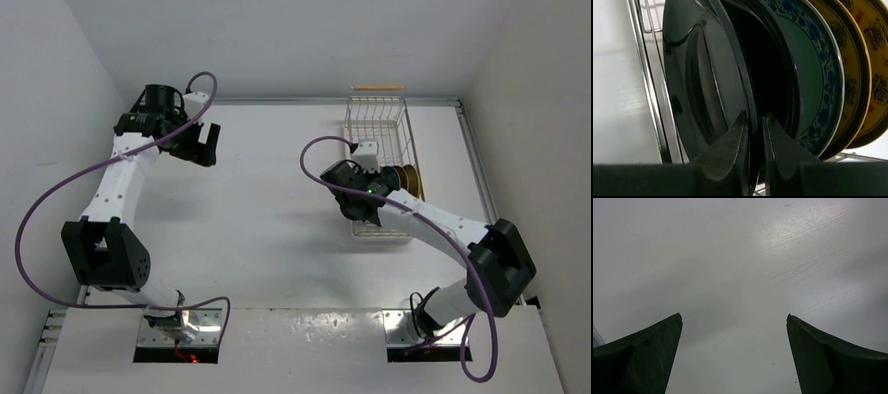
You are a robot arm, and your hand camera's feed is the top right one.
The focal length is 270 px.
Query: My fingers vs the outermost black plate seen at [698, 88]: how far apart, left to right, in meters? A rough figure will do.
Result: Best guess: 0.04 m to the left.
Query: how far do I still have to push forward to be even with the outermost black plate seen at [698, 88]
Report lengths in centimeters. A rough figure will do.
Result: 5 cm or so.
